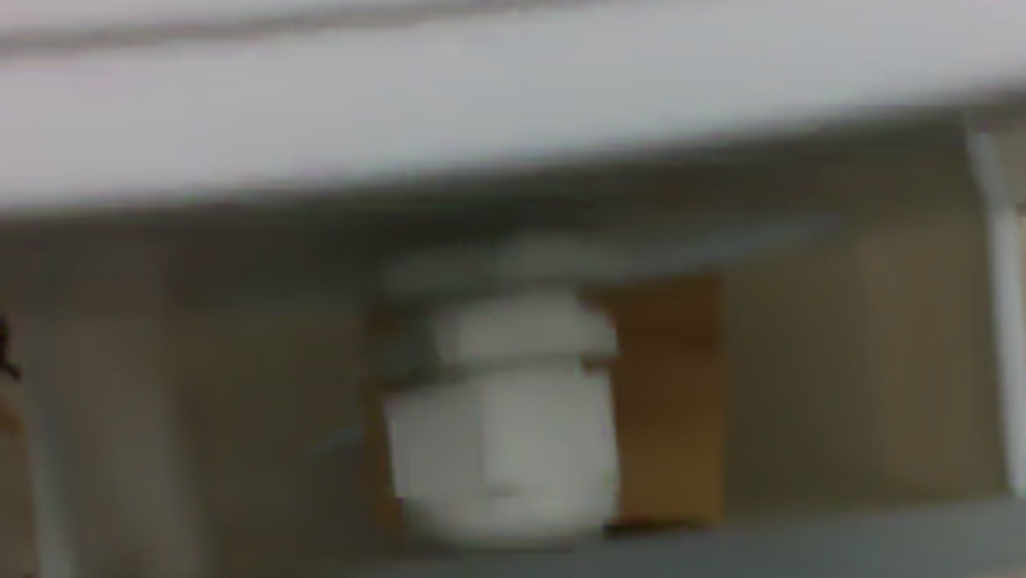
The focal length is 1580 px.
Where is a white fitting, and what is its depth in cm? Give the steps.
Location: (502, 418)
Edges: (498, 296), (505, 545)
Span in pixels = √((505 - 498)² + (545 - 296)²) = 249 px
Real span ≈ 2.7 cm
Depth = focal length · real span / span in pixels = 1580 · 2.7 / 249 = 17.1 cm
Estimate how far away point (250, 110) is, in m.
0.140
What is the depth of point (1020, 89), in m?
0.143
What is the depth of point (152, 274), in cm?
18.6
